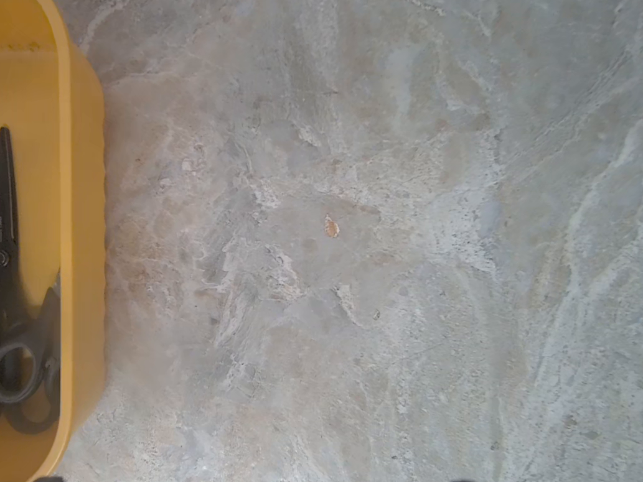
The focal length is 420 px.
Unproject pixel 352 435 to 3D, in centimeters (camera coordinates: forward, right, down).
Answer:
(25.3, 1.6, 10.8)

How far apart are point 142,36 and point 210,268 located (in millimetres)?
140

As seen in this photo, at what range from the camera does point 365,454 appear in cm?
25.3

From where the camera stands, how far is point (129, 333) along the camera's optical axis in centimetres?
24.5

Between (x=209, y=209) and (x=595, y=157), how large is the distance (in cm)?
22.0

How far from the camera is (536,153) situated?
0.262 metres

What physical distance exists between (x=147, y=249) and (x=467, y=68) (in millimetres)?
213

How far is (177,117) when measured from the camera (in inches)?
9.83

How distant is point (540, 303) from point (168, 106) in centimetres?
24.3

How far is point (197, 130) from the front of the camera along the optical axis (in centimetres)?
25.0

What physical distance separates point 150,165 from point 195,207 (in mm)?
37

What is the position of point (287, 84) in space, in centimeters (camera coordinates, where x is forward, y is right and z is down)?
(25.4, -2.3, -8.6)

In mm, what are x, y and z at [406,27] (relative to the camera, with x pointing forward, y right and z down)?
(259, 46, -114)

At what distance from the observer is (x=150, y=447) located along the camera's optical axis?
244 millimetres

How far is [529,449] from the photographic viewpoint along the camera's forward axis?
0.259 meters

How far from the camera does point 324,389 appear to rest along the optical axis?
25.2 cm

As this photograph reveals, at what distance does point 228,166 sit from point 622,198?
0.222 meters

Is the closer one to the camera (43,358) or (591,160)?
(43,358)

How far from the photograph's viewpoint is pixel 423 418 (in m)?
0.256
